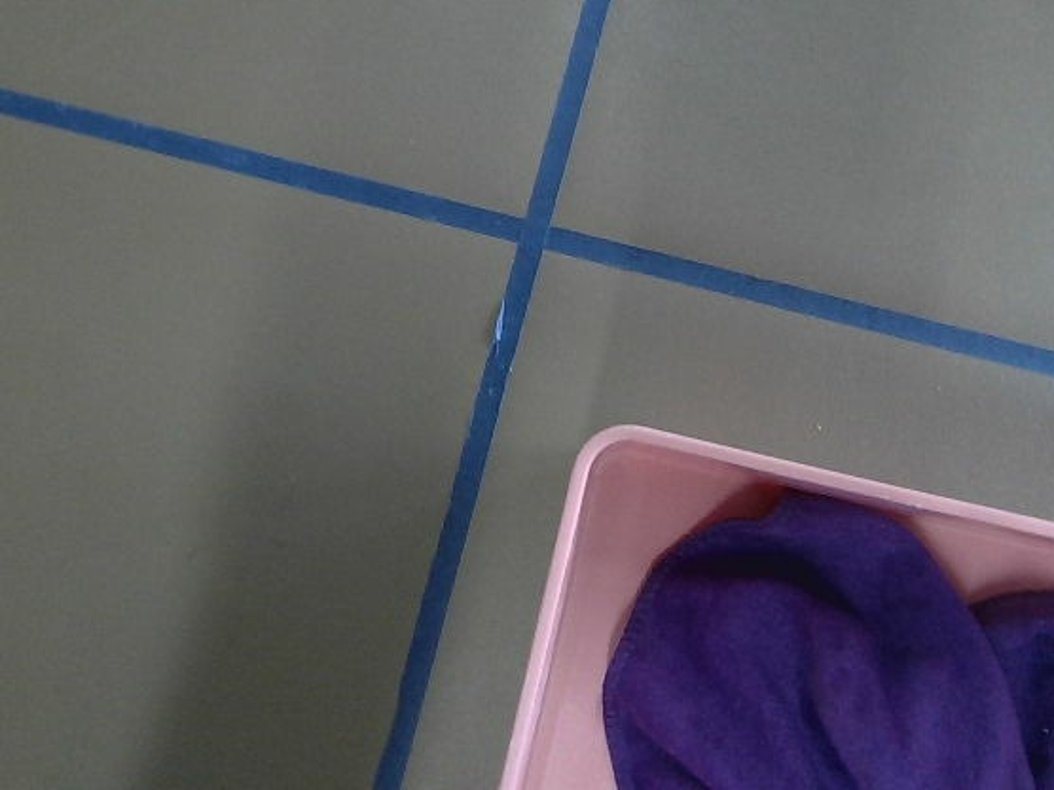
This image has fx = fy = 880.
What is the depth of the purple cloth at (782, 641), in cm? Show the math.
Physical size: about 13.2 cm
Edges: (620, 641), (984, 641)
Size in pixels = 984 - 620 = 364 px
Depth = focal length * physical size / size in pixels = 880 * 13.2 / 364 = 31.9 cm
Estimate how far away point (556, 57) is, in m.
0.358
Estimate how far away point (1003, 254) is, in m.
0.358
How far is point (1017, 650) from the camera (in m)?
0.325
